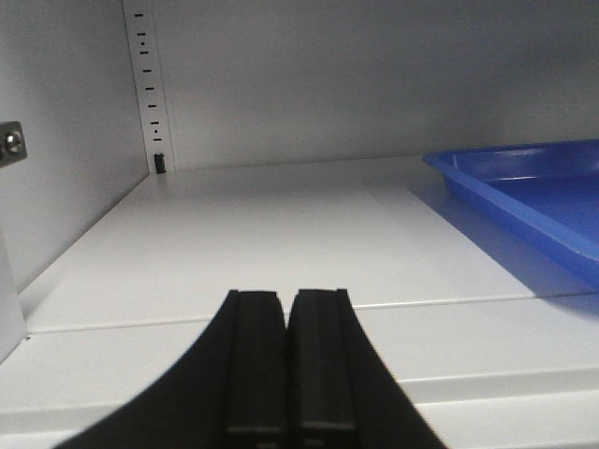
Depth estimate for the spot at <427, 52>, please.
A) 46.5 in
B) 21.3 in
B) 21.3 in
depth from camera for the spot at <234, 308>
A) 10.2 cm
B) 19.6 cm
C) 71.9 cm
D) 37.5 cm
A) 10.2 cm
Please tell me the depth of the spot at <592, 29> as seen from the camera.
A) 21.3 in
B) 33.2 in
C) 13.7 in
A) 21.3 in
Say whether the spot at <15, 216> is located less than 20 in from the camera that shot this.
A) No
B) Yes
B) Yes
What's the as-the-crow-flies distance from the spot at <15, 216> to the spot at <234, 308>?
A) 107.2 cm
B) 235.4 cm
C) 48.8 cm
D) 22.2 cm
D) 22.2 cm
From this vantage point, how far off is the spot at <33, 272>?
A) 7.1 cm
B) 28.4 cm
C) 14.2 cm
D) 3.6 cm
B) 28.4 cm
